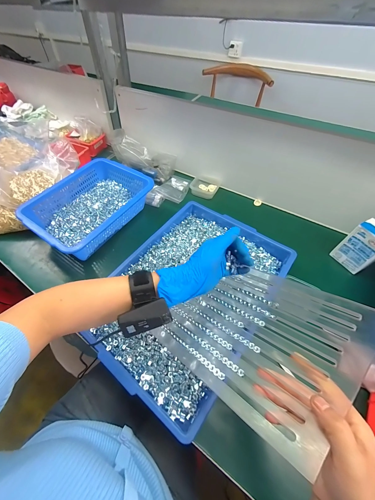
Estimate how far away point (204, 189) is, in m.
0.667
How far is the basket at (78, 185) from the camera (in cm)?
59.8
